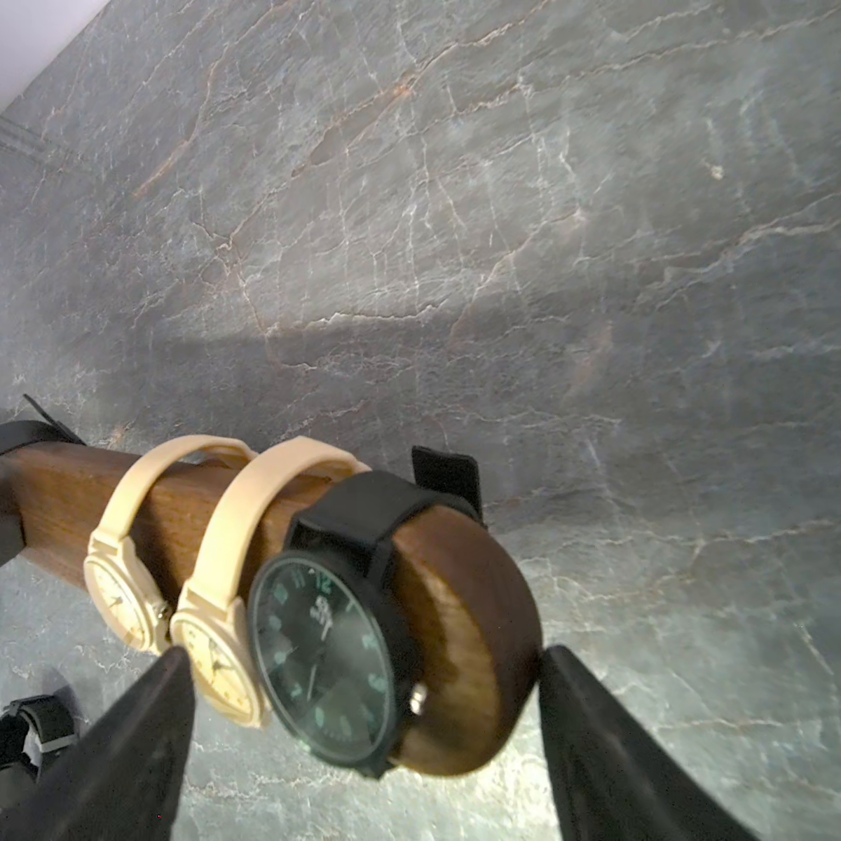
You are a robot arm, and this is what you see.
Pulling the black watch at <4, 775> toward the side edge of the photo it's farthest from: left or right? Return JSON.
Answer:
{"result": "right"}
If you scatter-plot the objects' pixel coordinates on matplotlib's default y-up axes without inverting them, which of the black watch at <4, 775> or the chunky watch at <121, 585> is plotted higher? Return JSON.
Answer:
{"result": "the black watch"}
